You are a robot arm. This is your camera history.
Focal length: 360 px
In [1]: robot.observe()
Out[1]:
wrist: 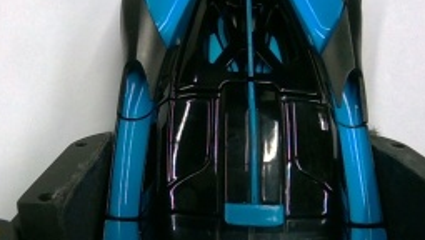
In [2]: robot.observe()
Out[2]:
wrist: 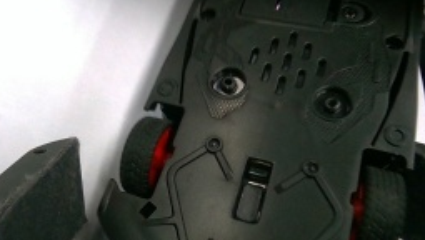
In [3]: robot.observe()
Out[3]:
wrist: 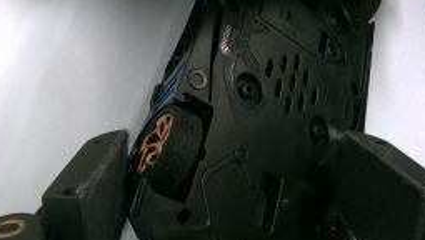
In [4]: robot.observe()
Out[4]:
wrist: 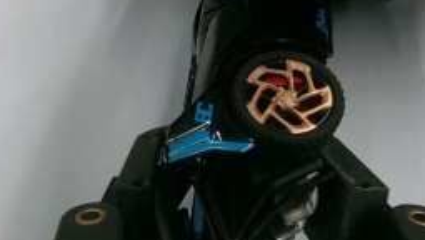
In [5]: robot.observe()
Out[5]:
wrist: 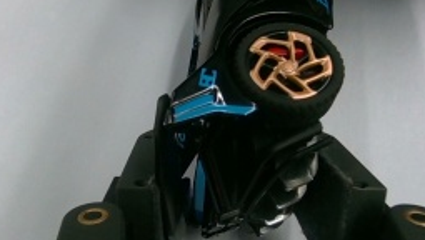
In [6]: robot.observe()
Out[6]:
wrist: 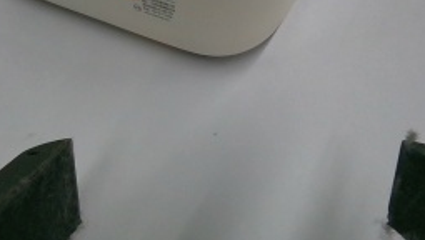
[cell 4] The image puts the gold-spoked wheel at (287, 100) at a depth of 75 mm.
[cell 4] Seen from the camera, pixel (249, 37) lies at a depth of 88 mm.
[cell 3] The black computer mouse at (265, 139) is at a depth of 90 mm.
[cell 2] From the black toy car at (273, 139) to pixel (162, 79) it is 33 mm.
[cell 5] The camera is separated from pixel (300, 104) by 62 mm.
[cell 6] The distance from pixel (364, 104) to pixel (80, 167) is 125 mm.
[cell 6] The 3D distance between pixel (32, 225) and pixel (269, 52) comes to 136 mm.
